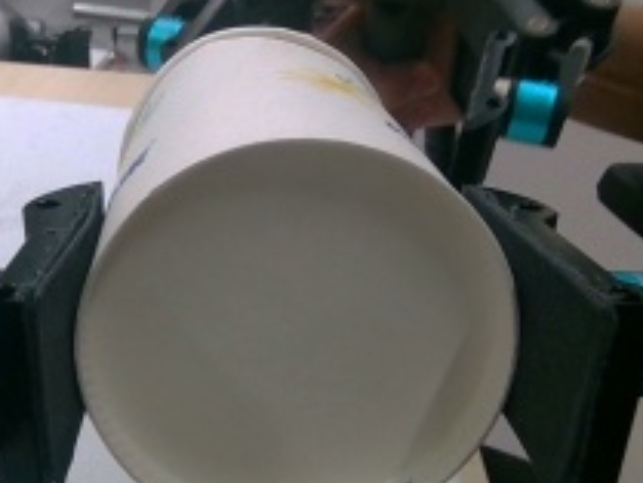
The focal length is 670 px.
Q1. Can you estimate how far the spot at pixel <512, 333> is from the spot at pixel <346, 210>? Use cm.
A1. 2.6 cm.

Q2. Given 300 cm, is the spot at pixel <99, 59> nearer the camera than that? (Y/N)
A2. Y.

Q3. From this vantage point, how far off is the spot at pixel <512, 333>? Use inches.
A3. 3.4 in.

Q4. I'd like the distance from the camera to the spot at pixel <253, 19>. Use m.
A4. 0.206 m.

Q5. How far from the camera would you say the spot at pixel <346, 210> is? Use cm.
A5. 7.8 cm.

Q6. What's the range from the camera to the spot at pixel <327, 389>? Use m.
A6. 0.083 m.

